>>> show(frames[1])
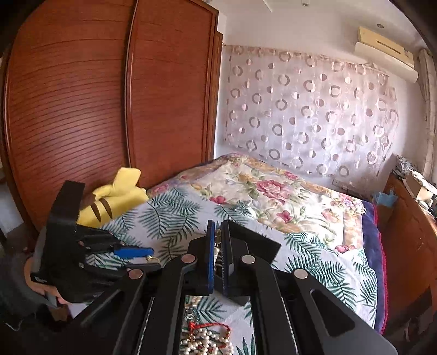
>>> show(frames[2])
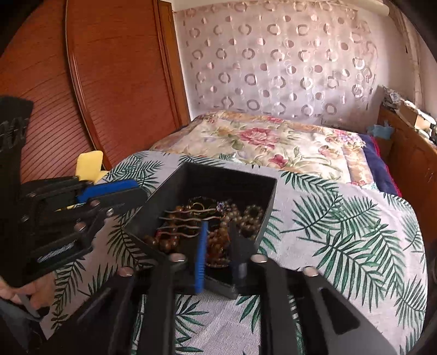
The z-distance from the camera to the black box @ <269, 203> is 15.5 centimetres.
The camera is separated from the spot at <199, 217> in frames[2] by 19.9 centimetres.
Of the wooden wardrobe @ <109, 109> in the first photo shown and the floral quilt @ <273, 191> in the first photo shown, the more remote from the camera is the floral quilt.
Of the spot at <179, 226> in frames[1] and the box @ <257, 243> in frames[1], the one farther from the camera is the spot at <179, 226> in frames[1].
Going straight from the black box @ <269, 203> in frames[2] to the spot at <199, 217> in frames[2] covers 8.6 centimetres.
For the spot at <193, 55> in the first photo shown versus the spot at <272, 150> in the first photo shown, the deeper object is the spot at <272, 150> in the first photo shown.
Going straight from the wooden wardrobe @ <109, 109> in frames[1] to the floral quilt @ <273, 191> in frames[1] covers 115.7 centimetres.
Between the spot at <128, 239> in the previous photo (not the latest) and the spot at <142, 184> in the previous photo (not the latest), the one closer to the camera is the spot at <128, 239> in the previous photo (not the latest).
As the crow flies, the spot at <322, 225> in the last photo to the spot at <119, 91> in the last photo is 107.9 centimetres.
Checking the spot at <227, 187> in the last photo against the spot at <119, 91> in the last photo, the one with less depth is the spot at <227, 187> in the last photo.
